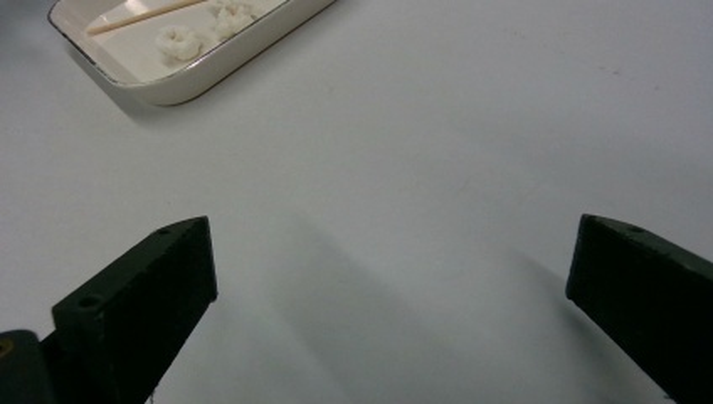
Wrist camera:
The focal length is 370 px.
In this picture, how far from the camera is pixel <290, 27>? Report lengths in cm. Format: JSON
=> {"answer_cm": 19}
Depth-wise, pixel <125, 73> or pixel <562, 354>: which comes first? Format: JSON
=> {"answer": "pixel <562, 354>"}
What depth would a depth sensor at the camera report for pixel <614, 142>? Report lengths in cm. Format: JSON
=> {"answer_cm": 13}
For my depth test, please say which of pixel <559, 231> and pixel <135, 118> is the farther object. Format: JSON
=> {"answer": "pixel <135, 118>"}
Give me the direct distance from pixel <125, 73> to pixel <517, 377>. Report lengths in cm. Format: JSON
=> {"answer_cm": 23}
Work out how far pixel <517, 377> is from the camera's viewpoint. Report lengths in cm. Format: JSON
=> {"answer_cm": 9}
